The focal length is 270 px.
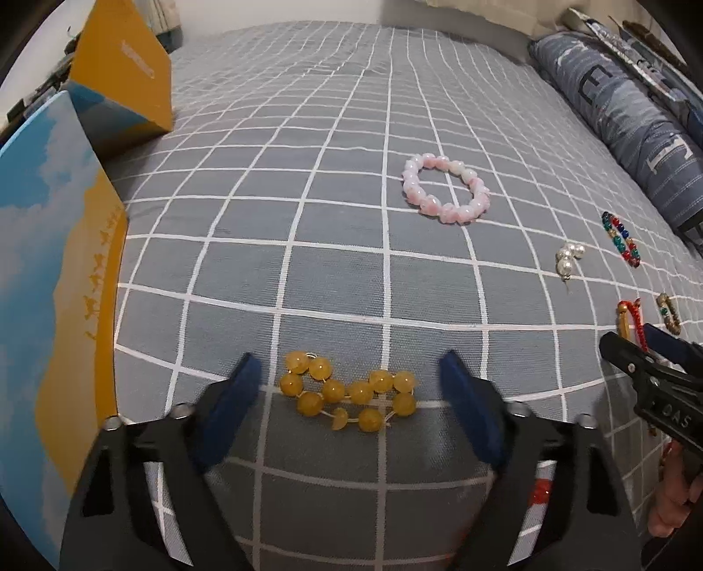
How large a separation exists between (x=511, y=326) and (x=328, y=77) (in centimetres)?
44.6

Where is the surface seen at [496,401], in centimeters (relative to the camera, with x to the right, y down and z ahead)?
(4.9, 3.8, 7.5)

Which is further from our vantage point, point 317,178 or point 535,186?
point 535,186

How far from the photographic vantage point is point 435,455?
0.303 ft

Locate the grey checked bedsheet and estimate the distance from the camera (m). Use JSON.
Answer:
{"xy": [334, 220], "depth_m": 0.151}

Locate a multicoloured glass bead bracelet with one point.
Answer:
(622, 240)

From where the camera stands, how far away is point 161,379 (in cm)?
10.2

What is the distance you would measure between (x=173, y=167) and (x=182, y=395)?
19.3 cm

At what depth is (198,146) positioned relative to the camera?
202 millimetres

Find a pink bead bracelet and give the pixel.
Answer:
(446, 189)

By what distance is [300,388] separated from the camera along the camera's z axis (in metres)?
0.104

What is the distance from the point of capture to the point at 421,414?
10.2 cm

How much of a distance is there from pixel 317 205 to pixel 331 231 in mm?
24

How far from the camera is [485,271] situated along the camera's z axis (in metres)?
0.137

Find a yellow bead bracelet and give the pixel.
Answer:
(352, 393)

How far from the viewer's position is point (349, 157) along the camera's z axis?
19.1 centimetres

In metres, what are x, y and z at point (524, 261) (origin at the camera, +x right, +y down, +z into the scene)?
(0.109, -0.017, 0.144)

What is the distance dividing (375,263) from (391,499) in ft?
0.363

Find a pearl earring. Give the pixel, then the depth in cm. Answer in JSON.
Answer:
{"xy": [567, 259], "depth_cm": 14.0}

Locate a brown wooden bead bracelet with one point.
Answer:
[668, 312]

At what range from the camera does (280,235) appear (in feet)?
0.471

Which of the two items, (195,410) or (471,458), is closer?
(195,410)

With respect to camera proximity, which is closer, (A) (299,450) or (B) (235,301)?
(A) (299,450)
